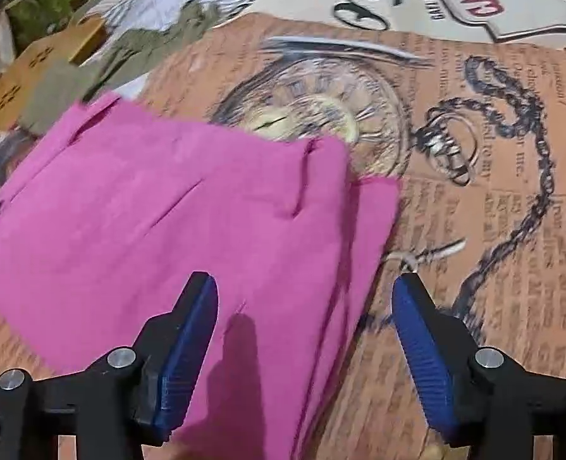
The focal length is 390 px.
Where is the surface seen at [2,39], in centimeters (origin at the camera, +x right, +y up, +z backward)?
(-129.6, 81.0, -127.3)

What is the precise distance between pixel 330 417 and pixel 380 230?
0.301 ft

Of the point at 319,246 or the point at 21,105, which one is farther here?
the point at 21,105

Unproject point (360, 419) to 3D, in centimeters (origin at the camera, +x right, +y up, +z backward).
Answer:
(3.0, -7.9, -14.6)

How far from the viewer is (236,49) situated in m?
0.289

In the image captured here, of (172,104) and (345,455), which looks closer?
(345,455)

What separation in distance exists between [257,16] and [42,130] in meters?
0.323

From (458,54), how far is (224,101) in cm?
18.0

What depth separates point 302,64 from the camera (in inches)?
10.61

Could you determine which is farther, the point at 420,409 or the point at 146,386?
the point at 420,409

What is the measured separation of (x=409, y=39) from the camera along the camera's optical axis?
27.3 centimetres

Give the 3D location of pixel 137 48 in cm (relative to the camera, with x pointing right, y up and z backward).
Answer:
(-21.2, 25.3, -48.7)

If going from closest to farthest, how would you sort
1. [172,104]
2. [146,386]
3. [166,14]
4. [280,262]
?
[146,386], [280,262], [172,104], [166,14]

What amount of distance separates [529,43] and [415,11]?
11.7cm

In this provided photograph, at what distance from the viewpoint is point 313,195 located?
18.7cm

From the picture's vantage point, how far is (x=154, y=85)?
0.300 metres

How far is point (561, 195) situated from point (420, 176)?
88mm

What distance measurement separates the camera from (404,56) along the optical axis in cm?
26.3

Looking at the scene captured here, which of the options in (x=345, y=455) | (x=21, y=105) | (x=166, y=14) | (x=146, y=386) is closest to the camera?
(x=146, y=386)

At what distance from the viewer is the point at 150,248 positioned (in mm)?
171

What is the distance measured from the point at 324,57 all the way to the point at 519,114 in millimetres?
146

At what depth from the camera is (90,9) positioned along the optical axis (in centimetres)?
88.6

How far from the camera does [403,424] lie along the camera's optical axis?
0.142 meters
